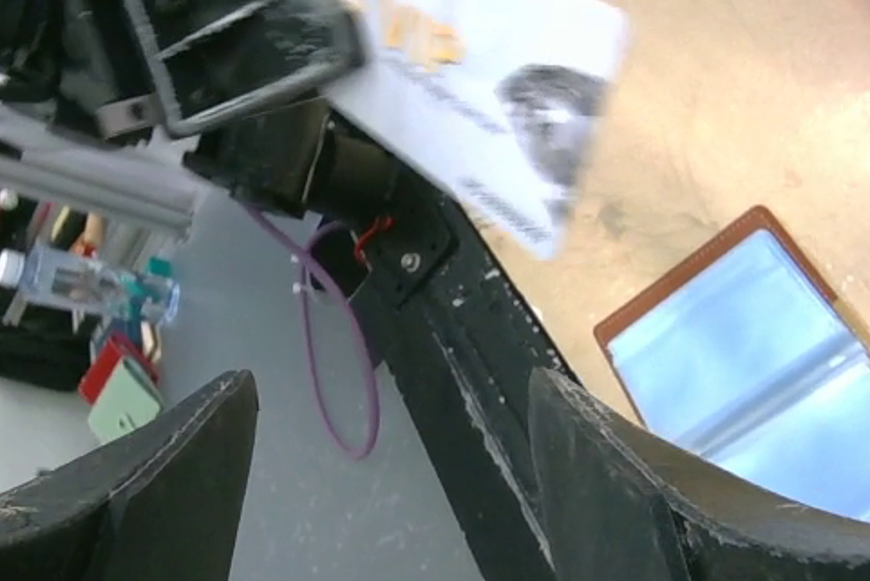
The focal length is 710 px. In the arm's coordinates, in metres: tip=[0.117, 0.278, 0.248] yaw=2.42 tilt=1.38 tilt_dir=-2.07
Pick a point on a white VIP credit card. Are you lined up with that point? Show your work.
White VIP credit card: at (494, 58)
Spot straight below the gripper: (812, 488)
Offset right in the picture ≈ 0.041 m, after correcting for the viewing angle (in raw pixels, the point is left of the landing spot)
Offset up in the picture ≈ 0.055 m
Picture right, in the arm's axes = (cos(yaw), sin(yaw)) = (cos(2.42), sin(2.42)) = (-0.751, 0.661)
Picture up, in the arm's axes = (-sin(yaw), cos(yaw)) = (-0.661, -0.751)
Move = offset right × picture right + offset up × picture up = 0.041 × (-0.751, 0.661) + 0.055 × (-0.661, -0.751) = (-0.067, -0.014) m
New position = tip + move = (0.117, 0.278) + (-0.067, -0.014) = (0.050, 0.264) m
Distance to move = √((-0.067)² + (-0.014)²) = 0.068 m
Lined up (within 0.02 m)? 0.068 ≥ 0.02, so no
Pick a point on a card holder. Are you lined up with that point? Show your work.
Card holder: at (738, 357)
Spot straight below the gripper: (812, 488)
Offset right in the picture ≈ -0.015 m
Offset up in the picture ≈ 0.058 m
Picture right, in the arm's axes = (cos(yaw), sin(yaw)) = (cos(2.42), sin(2.42)) = (-0.751, 0.661)
Picture up, in the arm's axes = (-sin(yaw), cos(yaw)) = (-0.661, -0.751)
Move = offset right × picture right + offset up × picture up = -0.015 × (-0.751, 0.661) + 0.058 × (-0.661, -0.751) = (-0.027, -0.053) m
New position = tip + move = (0.117, 0.278) + (-0.027, -0.053) = (0.090, 0.225) m
Distance to move = √((-0.027)² + (-0.053)²) = 0.059 m
Lined up (within 0.02 m)? 0.059 ≥ 0.02, so no
